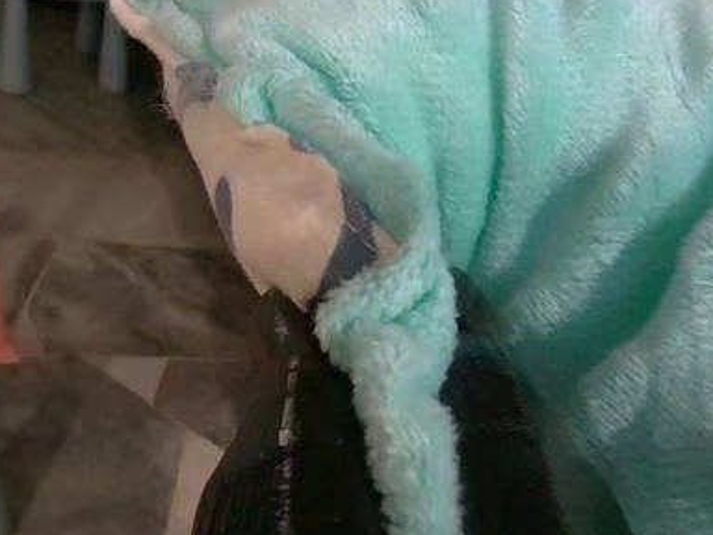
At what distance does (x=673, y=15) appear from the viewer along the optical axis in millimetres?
114

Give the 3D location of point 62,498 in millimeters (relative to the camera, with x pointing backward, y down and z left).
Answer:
(-1024, 319, 406)

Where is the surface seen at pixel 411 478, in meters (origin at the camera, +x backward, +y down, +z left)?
(-0.059, 0.016, -0.004)

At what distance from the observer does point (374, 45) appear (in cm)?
9.7

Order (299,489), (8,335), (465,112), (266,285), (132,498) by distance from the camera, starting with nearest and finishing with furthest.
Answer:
(299,489) < (266,285) < (465,112) < (8,335) < (132,498)

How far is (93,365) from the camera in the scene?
1226 millimetres

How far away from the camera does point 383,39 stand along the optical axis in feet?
0.321

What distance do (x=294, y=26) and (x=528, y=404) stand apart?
57 mm

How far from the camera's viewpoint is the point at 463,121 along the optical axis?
3.95 inches

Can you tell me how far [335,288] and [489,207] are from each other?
0.127ft

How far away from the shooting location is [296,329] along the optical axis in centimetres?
7.0

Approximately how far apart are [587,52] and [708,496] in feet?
0.197

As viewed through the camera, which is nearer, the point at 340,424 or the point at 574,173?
the point at 340,424

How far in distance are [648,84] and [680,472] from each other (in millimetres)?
53

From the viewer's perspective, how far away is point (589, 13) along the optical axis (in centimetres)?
10.7

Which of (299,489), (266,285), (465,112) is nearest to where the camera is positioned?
(299,489)

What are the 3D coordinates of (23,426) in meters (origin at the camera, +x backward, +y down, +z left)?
(-1.098, 0.236, 0.495)

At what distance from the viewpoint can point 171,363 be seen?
127.3 cm

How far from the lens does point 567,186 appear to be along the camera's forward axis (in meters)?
0.102

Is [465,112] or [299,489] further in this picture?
[465,112]

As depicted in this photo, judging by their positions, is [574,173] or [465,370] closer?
[465,370]
